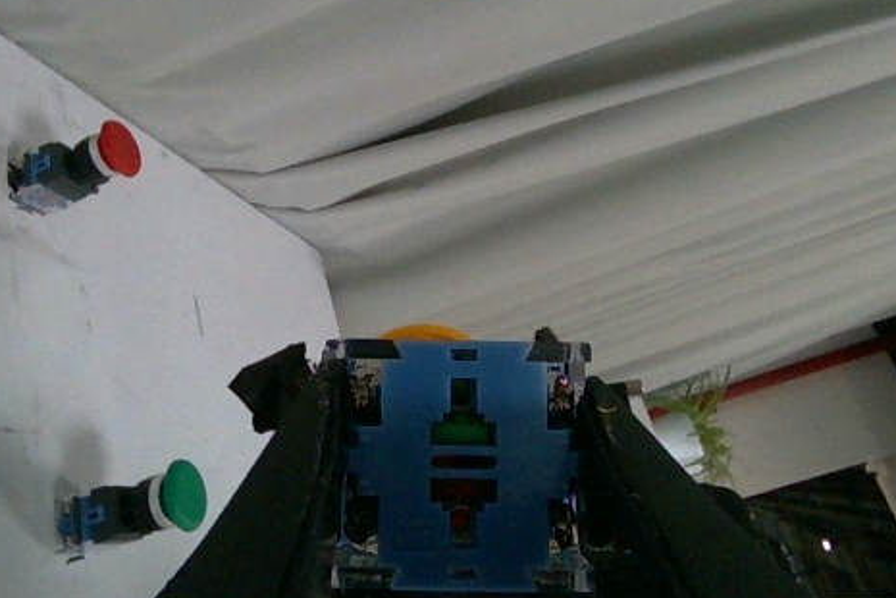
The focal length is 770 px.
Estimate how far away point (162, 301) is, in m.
0.595
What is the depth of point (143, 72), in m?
0.572
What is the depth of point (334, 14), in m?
0.549
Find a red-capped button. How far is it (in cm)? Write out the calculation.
Position in the image: (118, 145)
Edge pixels: (101, 131), (139, 169)
Apparent span = sqrt((139 - 101)^2 + (169 - 131)^2) = 54 px
True span ≈ 3.4 cm
Depth = focal length * true span / apparent span = 770 * 3.4 / 54 = 48.5 cm
